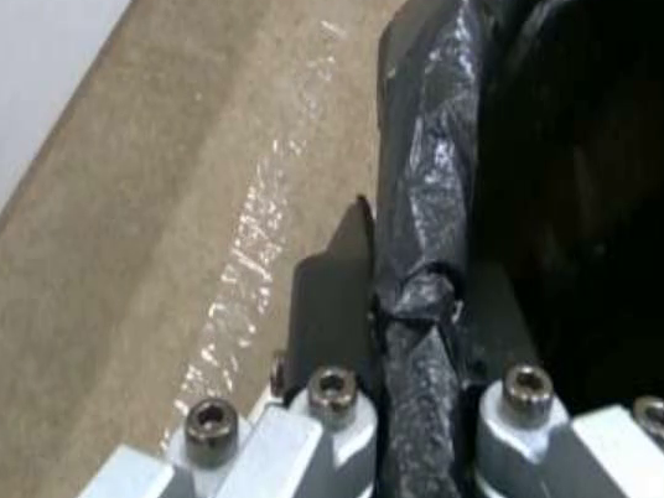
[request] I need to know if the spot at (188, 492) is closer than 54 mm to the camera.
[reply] no
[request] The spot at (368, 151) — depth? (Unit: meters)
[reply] 0.653 m
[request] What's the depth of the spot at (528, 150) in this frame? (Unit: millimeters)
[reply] 161 mm
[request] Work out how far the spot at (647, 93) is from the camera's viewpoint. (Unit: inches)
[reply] 6.4 in
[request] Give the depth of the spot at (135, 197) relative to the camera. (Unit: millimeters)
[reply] 606 mm
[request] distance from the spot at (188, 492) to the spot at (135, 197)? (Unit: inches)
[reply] 21.8 in
